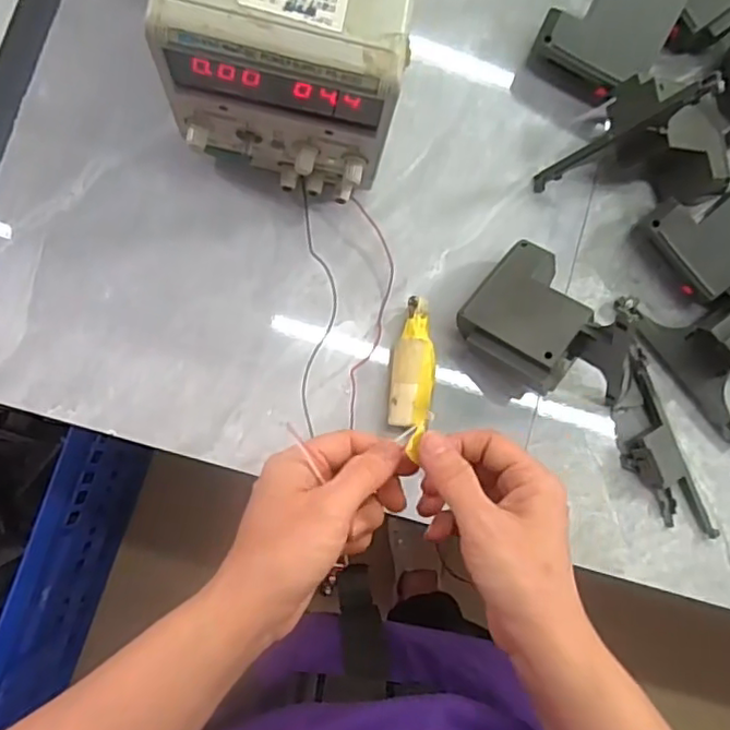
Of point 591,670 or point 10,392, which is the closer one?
point 591,670

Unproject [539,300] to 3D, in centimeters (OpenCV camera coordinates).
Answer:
(11.4, -4.1, 43.0)

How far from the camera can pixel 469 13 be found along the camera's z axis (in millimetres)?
515

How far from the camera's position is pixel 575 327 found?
0.415 meters

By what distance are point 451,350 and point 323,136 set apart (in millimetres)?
173

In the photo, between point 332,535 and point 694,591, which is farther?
point 694,591

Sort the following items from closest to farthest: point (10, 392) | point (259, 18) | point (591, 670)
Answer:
point (591, 670), point (259, 18), point (10, 392)

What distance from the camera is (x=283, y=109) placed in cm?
37.8

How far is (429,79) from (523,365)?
9.19 inches

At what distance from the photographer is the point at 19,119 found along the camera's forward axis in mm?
467

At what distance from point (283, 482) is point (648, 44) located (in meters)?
0.411

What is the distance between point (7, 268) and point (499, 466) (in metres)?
0.347

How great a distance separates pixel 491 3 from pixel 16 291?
404 mm

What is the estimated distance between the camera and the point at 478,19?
1.691ft

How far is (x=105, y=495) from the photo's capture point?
40.53 inches

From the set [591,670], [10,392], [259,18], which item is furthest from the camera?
[10,392]

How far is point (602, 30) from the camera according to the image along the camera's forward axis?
480 millimetres

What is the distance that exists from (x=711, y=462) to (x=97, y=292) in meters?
0.452

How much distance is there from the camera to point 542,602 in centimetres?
28.2

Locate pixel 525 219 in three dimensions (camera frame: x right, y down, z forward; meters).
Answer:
(0.119, -0.107, 0.493)

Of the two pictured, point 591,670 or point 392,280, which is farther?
point 392,280

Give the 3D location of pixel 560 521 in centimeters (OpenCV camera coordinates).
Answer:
(9.4, 7.5, 31.0)

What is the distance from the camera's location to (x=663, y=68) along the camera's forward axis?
20.54 inches
